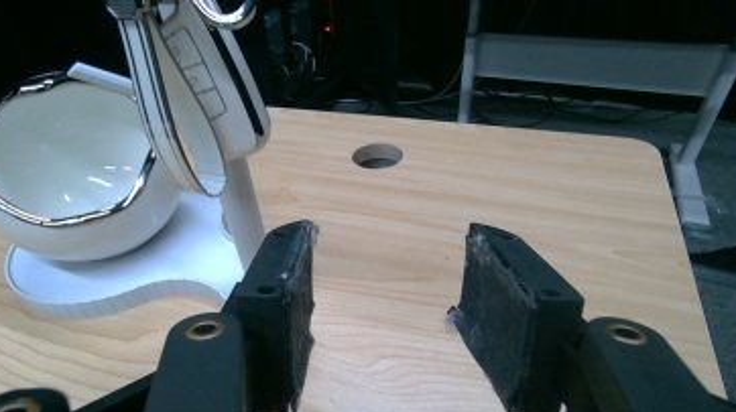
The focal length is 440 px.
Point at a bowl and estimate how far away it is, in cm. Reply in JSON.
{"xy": [74, 191], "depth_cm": 34.6}
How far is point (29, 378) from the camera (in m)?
0.267
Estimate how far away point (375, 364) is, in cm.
25.6
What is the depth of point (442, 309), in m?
0.282
